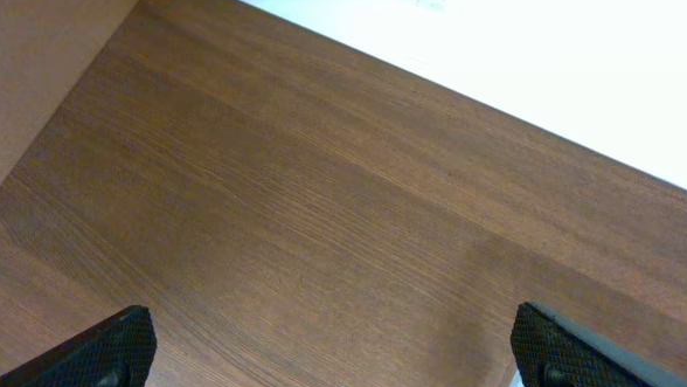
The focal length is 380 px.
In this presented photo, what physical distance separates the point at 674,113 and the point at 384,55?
0.318m

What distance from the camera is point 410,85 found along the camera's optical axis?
49.7cm

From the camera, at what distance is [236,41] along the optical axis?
51.7 cm

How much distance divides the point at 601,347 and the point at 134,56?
0.596 metres

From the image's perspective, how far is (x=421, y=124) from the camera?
48.2 cm

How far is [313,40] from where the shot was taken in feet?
1.694

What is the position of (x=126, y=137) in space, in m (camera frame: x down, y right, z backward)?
(-0.072, -0.280, -0.482)

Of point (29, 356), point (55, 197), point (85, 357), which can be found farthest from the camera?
point (55, 197)

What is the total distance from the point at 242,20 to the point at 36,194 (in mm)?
349

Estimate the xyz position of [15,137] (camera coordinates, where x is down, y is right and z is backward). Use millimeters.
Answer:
(-70, -409, -460)

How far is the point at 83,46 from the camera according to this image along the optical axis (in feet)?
1.612

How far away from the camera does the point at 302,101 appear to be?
19.39 inches

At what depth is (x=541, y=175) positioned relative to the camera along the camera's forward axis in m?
0.463

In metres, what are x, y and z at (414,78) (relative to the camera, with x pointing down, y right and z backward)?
(-0.151, 0.093, -0.499)

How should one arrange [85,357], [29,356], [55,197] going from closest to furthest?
1. [85,357]
2. [29,356]
3. [55,197]

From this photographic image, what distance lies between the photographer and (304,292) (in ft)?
1.411

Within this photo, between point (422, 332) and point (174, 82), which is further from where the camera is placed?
point (174, 82)

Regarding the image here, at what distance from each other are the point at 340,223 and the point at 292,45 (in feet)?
0.839

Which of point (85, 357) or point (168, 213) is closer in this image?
point (85, 357)

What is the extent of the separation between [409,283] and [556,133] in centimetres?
26.6

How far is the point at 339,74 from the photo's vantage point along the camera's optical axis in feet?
1.647

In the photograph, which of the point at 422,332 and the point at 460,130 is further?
the point at 460,130

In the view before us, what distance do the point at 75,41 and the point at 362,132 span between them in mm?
390
